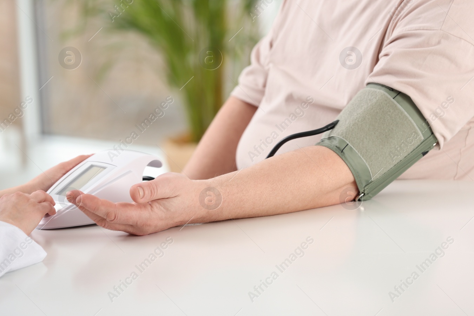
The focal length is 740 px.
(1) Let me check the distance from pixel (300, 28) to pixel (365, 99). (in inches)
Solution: Around 13.3 inches, point to point.
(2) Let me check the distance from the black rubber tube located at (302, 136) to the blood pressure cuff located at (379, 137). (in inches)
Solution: Around 5.0 inches, point to point.
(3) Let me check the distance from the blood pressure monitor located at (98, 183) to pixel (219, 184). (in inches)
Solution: Around 6.0 inches, point to point.
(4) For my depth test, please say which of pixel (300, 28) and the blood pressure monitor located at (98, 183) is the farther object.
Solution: Looks like pixel (300, 28).
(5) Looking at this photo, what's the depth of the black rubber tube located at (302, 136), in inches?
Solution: Close to 41.7 inches.
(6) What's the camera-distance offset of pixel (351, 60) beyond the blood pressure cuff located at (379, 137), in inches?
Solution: My estimate is 6.4 inches.
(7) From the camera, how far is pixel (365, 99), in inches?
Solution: The depth is 39.5 inches.
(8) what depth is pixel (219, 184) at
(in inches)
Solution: 37.4 inches or so.
